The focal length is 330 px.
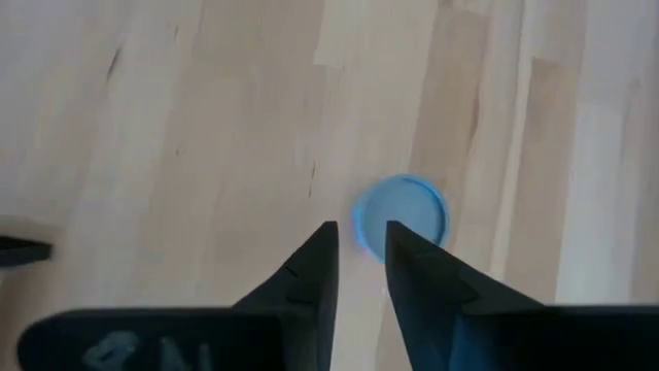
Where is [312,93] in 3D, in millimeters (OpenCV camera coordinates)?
(-14, -73, 267)

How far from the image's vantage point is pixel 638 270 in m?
0.284

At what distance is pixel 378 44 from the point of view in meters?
0.278

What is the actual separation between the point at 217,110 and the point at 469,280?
0.233m

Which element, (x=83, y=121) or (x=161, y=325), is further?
(x=83, y=121)

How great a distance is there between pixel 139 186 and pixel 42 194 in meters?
0.065

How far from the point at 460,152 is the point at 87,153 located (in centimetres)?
28.8

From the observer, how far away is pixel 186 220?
0.246 meters

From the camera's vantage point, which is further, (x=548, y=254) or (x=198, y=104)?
(x=548, y=254)

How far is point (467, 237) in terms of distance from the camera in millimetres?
270

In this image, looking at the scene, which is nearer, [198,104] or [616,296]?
[198,104]

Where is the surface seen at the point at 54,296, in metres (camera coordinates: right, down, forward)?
(-0.192, 0.077, 0.230)

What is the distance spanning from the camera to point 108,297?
0.234 meters

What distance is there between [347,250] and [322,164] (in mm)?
69

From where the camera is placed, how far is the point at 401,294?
3.57 inches

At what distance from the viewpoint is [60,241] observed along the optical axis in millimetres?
234

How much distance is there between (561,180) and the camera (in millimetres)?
285
